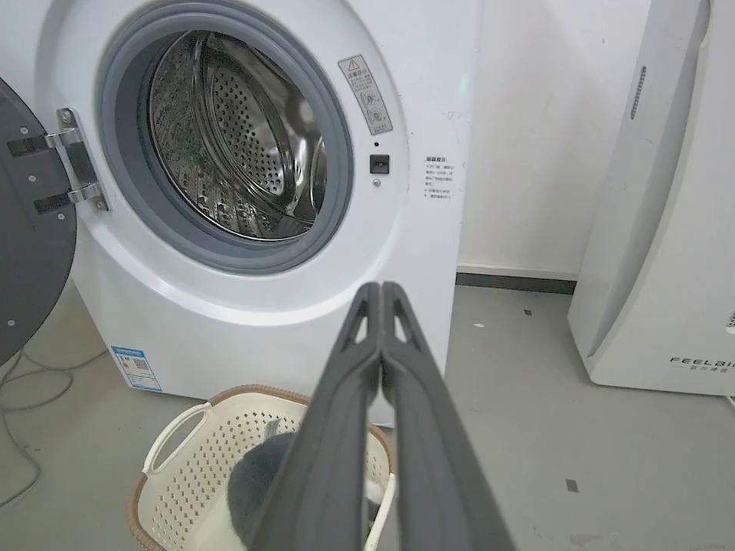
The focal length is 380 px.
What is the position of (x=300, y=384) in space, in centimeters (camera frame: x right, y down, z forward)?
(-11.1, 18.1, 63.1)

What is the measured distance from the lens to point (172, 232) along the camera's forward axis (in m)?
0.55

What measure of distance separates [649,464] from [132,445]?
0.90 metres

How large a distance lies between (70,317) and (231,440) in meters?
0.76

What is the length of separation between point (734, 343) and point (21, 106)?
1091 mm

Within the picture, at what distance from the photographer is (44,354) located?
35.45 inches

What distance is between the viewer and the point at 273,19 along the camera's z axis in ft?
1.23

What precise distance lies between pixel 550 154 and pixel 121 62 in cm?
81.1

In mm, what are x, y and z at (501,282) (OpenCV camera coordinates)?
(368, 19, 1023)

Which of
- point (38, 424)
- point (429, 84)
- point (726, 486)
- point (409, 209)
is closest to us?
point (429, 84)

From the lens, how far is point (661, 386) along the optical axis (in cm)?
70.1

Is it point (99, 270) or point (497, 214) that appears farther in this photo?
point (497, 214)

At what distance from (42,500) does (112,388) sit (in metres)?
0.24

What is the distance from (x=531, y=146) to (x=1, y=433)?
4.062 feet

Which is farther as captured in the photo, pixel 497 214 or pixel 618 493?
pixel 497 214

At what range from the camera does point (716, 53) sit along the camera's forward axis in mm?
413

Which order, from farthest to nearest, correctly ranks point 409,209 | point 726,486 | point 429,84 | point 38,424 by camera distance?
1. point 38,424
2. point 726,486
3. point 409,209
4. point 429,84

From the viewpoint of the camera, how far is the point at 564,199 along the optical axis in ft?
2.88

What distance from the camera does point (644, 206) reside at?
1.853ft

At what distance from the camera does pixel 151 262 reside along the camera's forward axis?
57.9cm

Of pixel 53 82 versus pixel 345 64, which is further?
pixel 53 82

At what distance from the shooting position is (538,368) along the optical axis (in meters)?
0.80

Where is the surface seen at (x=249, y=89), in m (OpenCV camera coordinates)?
(-0.247, -0.393, 0.786)
